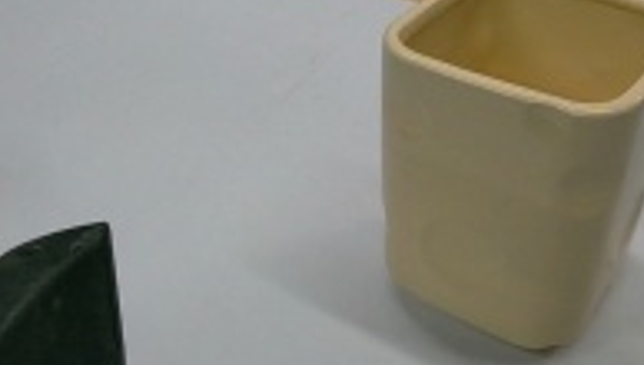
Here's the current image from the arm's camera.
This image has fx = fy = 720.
How far does the camera sit from pixel (x=642, y=300)? (Unit: centimeters) Roughly is fine. Number only. 27
What depth would a depth sensor at the camera report for pixel (x=253, y=124)? (Unit: centimeters) Roughly is fine. Number only. 38
depth of pixel (x=34, y=223)
(Unit: centimeters) Roughly is fine. Number only. 33
Compute the depth of pixel (x=406, y=147) in camera coordinates. (Unit: centimeters) Roughly is fine. Number only. 23
Work out how far pixel (x=605, y=293) is from the camera's viewpoint. (Unit: centimeters) Roughly is fine. Number only. 27
How much distance separates the camera from pixel (x=552, y=167)? (Unit: centimeters) Roughly is fine. Number only. 20
How much distance separates the camera from pixel (x=21, y=68)? (Unit: centimeters) Roughly is fine. Number only. 44
